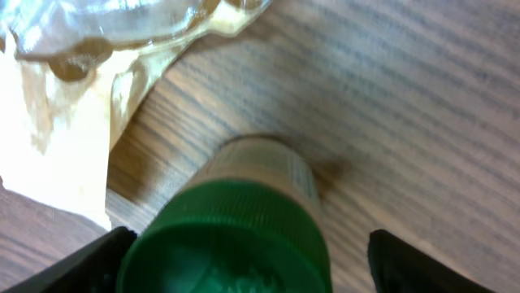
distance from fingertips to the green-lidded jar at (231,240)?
3.0 centimeters.

